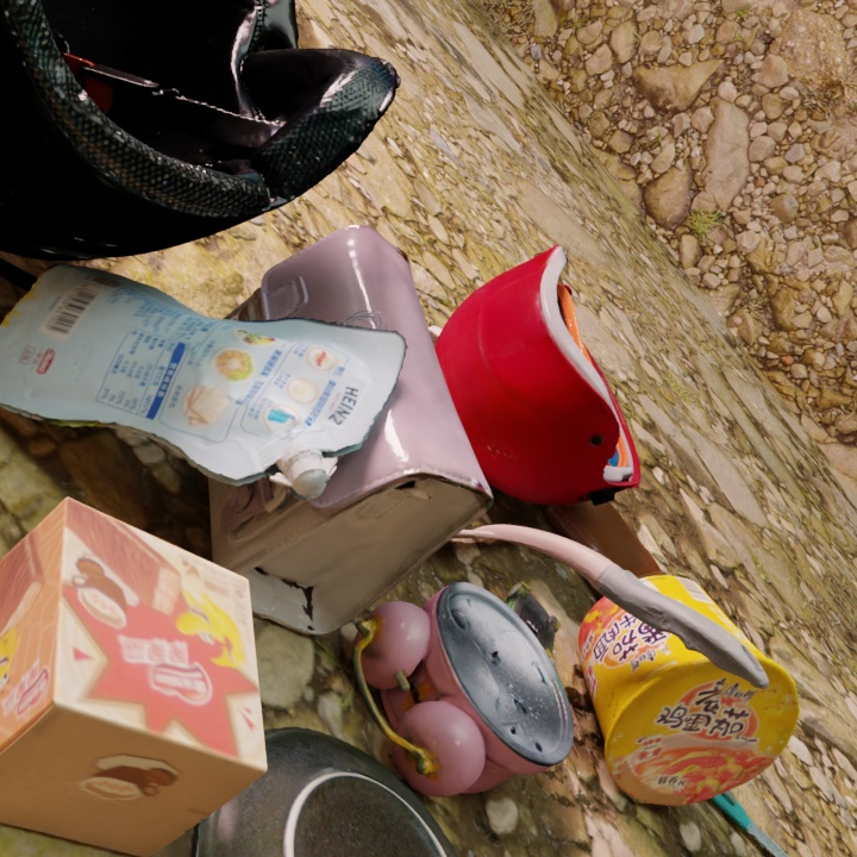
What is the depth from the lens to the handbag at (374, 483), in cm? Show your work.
Edge pixels: (348, 225), (348, 623)
Actual size parallel to the image plane ≈ 22.3 cm
Apparent size = 623 − 225 = 398 px
Focal length ≈ 1090 px
Distance from the camera = focal length × actual size ÷ apparent size = 1090 × 22.3 ÷ 398 = 61.1 cm
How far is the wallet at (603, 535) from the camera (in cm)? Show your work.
Edge pixels: (545, 509), (662, 573)
Actual size parallel to the image plane ≈ 12.2 cm
Apparent size = √((662 − 545)² + (573 − 509)²) = 133 px
Distance from the camera = focal length × actual size ÷ apparent size = 1090 × 12.2 ÷ 133 = 100.0 cm
